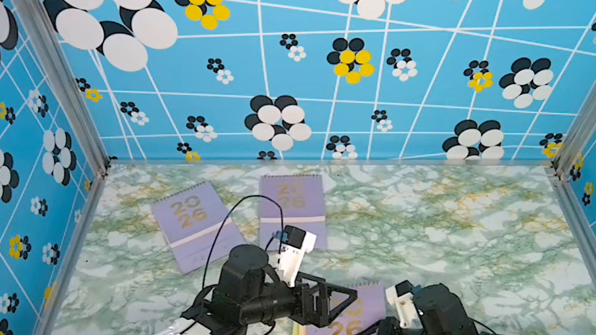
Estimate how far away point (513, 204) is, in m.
1.14
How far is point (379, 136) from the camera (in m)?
1.22
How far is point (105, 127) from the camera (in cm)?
118.8
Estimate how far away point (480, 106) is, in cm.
113.3
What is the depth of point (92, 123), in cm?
117.3
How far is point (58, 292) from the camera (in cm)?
105.5
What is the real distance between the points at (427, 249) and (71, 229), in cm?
83.4
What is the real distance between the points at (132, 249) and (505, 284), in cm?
80.5
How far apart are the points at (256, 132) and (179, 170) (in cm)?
21.8
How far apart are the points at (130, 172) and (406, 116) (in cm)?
70.1
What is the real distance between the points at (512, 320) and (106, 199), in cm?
94.1
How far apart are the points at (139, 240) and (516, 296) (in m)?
0.82
